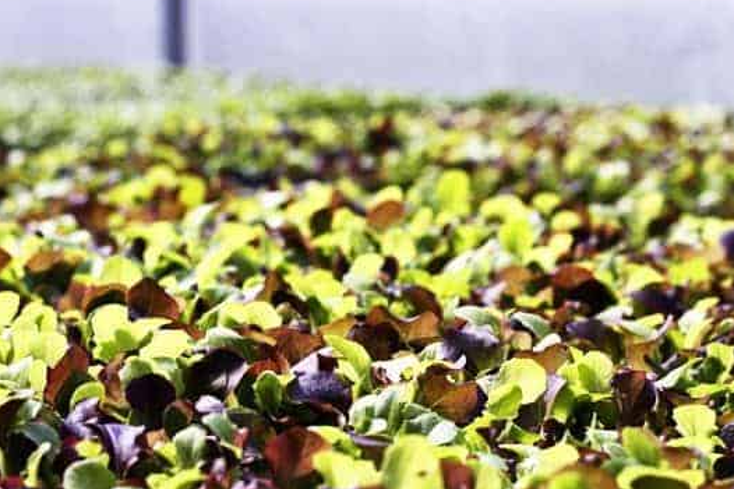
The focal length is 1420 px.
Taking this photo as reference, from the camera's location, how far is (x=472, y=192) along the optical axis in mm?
5527

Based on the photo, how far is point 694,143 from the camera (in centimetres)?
703

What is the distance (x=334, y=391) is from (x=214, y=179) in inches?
141

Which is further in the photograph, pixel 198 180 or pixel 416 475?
pixel 198 180

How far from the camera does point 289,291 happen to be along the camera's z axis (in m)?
3.12

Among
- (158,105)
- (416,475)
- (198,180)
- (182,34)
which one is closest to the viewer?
(416,475)

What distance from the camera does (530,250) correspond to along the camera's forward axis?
12.1 ft

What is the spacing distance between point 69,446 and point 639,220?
284 centimetres

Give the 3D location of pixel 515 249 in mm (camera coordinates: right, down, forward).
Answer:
(397, 13, 3803)

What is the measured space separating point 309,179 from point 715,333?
350cm

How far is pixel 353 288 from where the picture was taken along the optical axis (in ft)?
10.5

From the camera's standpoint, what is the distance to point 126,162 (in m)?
6.45

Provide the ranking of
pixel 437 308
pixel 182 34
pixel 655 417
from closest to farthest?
pixel 655 417, pixel 437 308, pixel 182 34

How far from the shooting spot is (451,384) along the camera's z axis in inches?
90.2

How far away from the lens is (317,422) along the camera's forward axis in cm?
233

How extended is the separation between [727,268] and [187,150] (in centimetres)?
372

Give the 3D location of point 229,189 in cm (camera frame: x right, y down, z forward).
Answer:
(-55, -22, 564)

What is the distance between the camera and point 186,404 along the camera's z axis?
2.25 m

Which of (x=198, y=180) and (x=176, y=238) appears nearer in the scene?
(x=176, y=238)

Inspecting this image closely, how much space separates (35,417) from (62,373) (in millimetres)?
197

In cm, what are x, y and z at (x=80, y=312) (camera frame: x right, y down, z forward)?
(-62, 15, 304)

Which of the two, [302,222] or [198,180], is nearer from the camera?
[302,222]

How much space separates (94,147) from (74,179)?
144cm
